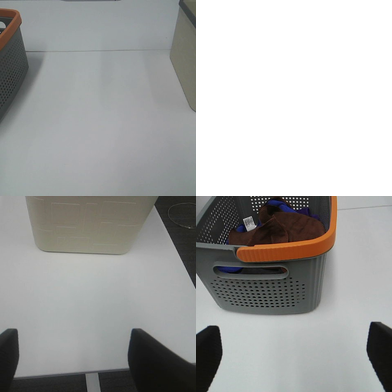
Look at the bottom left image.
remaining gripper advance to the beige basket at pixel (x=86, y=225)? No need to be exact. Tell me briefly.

Something like 30 cm.

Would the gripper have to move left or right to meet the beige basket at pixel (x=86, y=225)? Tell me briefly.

Right for the beige basket at pixel (x=86, y=225).

